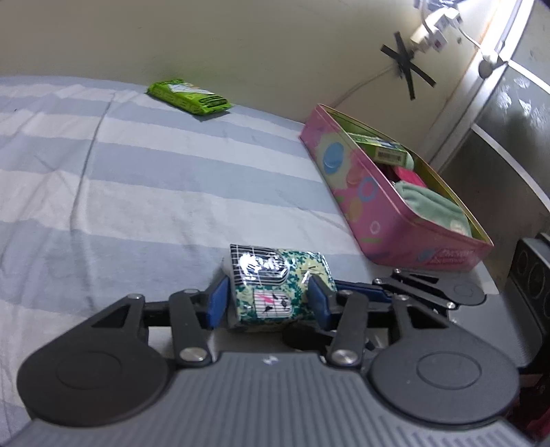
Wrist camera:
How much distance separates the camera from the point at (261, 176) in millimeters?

281 mm

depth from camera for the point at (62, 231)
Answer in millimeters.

132 mm

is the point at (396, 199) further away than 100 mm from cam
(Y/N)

Y

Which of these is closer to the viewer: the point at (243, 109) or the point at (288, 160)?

the point at (288, 160)

